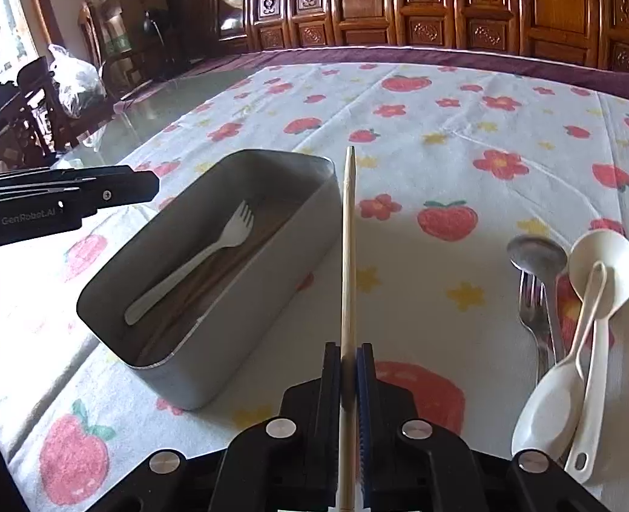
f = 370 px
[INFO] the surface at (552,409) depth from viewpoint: 14.6 cm.
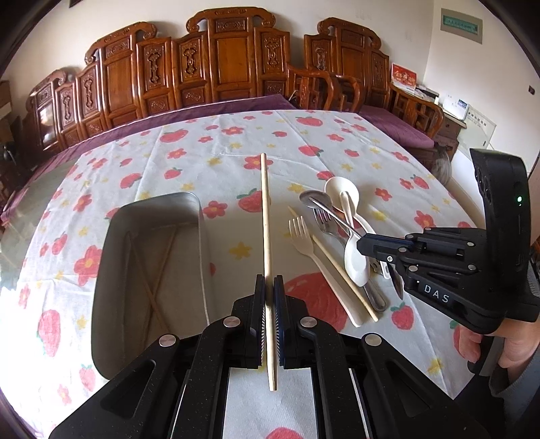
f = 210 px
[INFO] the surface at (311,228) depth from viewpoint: 28.0 cm.
